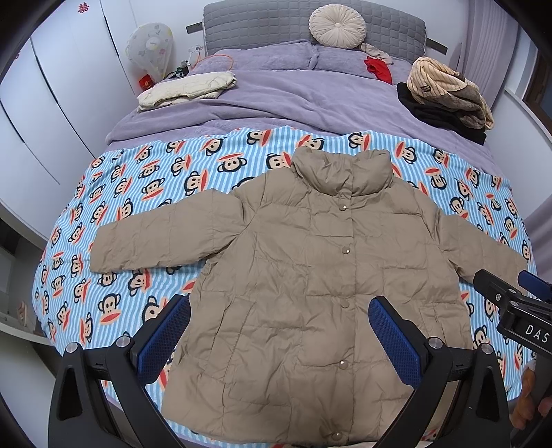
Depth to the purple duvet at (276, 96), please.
Roughly 67.3 centimeters

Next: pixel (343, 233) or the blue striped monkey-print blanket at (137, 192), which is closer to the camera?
Pixel (343, 233)

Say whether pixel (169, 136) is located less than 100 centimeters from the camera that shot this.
Yes

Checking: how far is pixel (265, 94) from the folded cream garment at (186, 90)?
Roughly 34.0 centimeters

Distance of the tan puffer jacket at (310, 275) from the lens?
Roughly 36.3 centimeters

